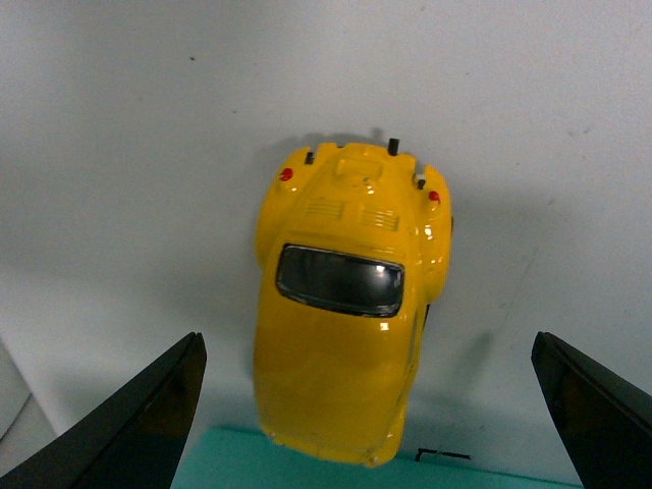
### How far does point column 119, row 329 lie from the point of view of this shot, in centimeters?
14.8 centimeters

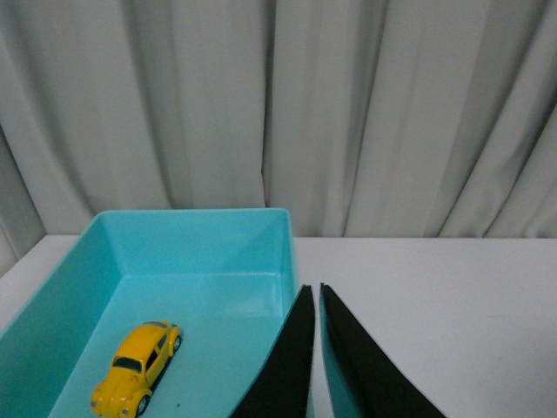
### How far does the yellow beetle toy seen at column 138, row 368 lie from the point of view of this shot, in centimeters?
31.3 centimeters

